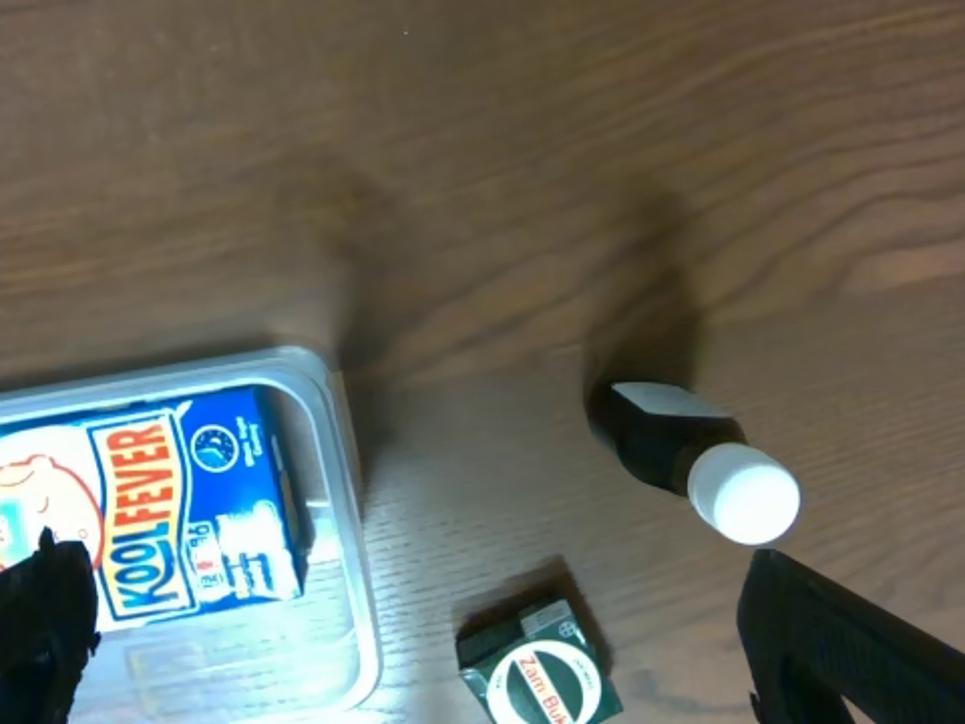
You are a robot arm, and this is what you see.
Input: If we only count the gripper's forward direction, how far is the blue carton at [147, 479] from the fingertips? A rough figure will do. Write numbers in words.
Output: One hundred sixty-seven millimetres
Input: how much to nudge the hand left or right for the white cap
A rough figure will do. Write numbers in words.
Output: One hundred four millimetres right
Input: In the gripper's frame, what's the up/down move from the current aim to the container at [272, 662]? A rough figure will do. Write numbers in words.
Output: Two hundred sixteen millimetres down
Input: By how much should the gripper move forward to bring its tips level with the white cap? A rough figure will do. Write numbers in words.
Output: One hundred three millimetres
Input: Should you shift left or right to be lined up with the blue carton?
Output: Left
Input: After a 200 millimetres push forward along its pointing axis, is the end effector still shy of the container at [272, 662]?
Output: No
Input: Tell me which way, left or right, the TCP should go for the container at [272, 662].
Output: Left
